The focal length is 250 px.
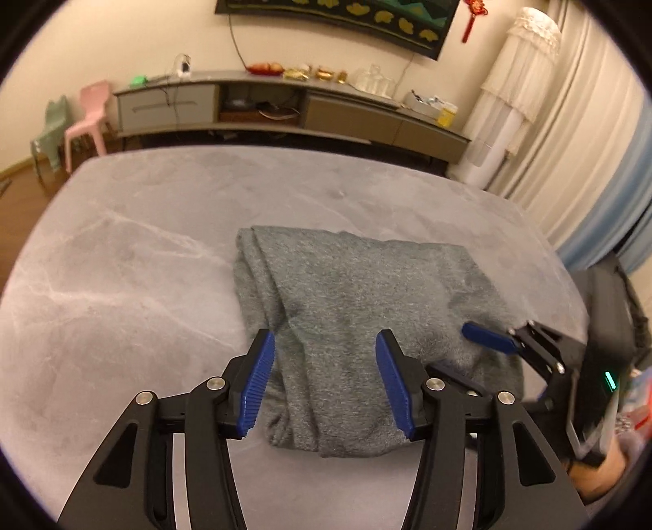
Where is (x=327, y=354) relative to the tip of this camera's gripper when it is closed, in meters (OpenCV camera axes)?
(0.005, 0.035, 0.072)

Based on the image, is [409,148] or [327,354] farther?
[409,148]

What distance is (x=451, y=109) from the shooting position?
1378mm

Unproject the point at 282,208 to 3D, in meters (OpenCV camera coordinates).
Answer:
(-0.057, -0.091, 0.356)

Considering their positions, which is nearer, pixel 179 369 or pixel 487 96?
pixel 179 369

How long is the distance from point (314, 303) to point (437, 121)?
1.847m

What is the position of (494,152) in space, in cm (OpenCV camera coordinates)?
(130.8, -89.4, 141.0)

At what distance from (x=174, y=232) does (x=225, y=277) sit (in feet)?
0.345

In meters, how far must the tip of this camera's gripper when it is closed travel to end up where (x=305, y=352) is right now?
0.078

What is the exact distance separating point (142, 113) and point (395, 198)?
4.897ft

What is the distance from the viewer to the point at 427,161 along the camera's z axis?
5.693ft

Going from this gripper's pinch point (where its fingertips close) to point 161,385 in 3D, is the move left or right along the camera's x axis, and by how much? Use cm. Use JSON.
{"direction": "left", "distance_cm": 14.8}

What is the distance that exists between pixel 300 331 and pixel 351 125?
146.8cm

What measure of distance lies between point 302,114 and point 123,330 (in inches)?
57.04

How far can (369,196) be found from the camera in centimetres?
43.0

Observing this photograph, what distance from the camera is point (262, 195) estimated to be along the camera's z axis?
36.7 cm

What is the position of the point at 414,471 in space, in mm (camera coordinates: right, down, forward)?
(92, 199, 176)

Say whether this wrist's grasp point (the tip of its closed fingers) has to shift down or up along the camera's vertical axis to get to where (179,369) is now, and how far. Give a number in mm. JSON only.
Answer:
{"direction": "down", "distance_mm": 57}

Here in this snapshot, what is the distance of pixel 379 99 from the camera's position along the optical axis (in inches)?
49.80

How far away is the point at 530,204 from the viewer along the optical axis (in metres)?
1.426

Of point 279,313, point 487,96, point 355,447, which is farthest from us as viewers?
point 487,96

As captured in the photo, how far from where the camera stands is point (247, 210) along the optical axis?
1.115ft

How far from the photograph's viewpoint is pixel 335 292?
249 mm

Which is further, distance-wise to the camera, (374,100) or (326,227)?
(374,100)

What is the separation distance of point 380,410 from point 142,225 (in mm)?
364

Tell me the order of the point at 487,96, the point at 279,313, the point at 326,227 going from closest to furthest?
the point at 279,313
the point at 326,227
the point at 487,96

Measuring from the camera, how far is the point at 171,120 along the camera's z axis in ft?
3.487
